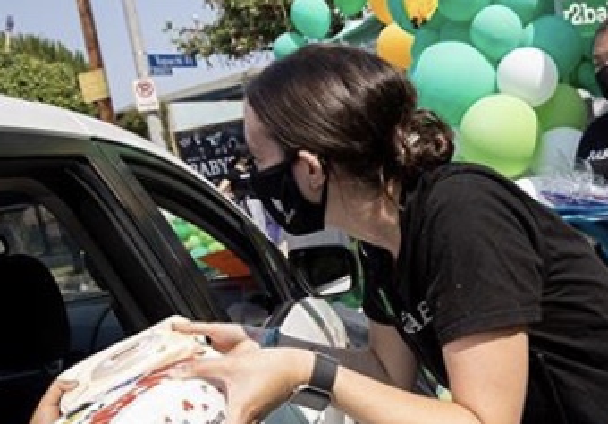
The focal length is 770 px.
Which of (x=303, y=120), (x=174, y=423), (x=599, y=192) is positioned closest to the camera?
(x=174, y=423)

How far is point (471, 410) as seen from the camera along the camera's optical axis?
1.04 metres

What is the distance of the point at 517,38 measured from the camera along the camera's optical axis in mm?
4268

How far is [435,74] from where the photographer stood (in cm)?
416

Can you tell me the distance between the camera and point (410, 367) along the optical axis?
1543mm

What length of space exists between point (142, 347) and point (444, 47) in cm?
341

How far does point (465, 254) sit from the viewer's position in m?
1.07

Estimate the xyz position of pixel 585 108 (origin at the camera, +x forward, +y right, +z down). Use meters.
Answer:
(4.28, 1.63, -0.60)

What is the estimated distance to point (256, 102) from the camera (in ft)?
4.24

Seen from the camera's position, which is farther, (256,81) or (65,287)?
(65,287)

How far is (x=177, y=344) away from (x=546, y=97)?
3.31 meters

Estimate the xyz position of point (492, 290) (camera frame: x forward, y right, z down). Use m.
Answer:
(1.04, 0.27, 0.11)

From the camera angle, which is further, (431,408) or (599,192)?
(599,192)

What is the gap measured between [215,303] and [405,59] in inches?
149

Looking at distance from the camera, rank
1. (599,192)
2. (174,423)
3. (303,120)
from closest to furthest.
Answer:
(174,423)
(303,120)
(599,192)

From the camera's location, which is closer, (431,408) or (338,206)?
(431,408)

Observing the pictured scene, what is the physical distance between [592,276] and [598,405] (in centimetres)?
21

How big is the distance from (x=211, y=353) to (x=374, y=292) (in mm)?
352

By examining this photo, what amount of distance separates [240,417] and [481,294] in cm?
36

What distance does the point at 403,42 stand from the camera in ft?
17.4

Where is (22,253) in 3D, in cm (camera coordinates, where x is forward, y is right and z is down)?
(193, -65, 10)

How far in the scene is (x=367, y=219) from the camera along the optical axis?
1282mm

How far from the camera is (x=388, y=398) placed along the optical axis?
41.9 inches
